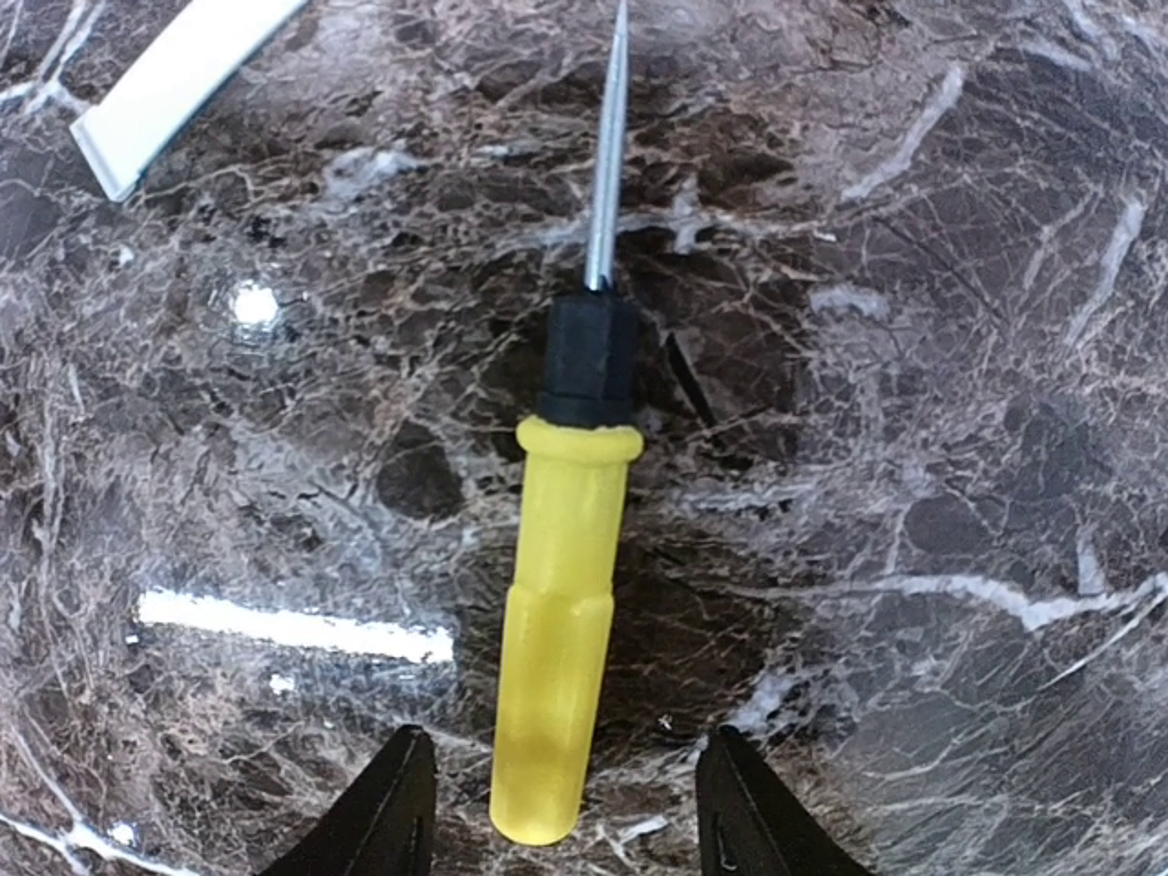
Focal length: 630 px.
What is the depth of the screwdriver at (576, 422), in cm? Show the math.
Physical size ≈ 1.5 cm
Endpoints: (527, 419), (633, 426)
Apparent size = √((633 - 527)² + (426 - 419)²) = 106 px
Distance from the camera = focal length × physical size / apparent size = 630 × 1.5 / 106 = 8.9 cm
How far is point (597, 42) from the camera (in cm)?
9.4
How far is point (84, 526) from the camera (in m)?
0.113
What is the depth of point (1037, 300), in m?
0.096
